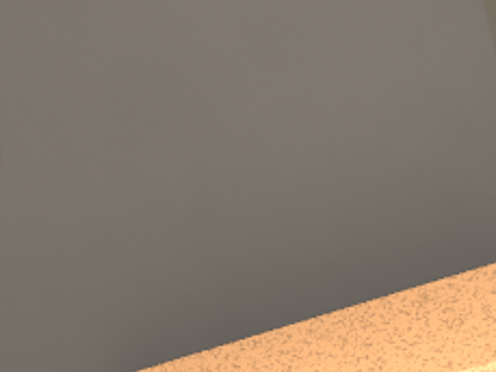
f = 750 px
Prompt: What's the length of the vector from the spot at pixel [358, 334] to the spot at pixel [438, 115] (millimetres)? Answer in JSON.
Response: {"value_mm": 43}

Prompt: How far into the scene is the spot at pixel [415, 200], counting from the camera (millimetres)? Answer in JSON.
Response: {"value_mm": 135}

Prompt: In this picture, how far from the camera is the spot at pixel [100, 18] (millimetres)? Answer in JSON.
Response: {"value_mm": 124}

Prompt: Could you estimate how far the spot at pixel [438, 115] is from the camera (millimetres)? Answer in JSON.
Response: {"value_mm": 127}

